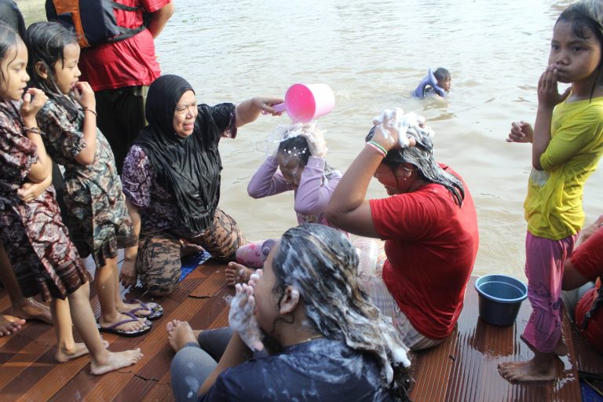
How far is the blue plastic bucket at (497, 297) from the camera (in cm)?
274.0
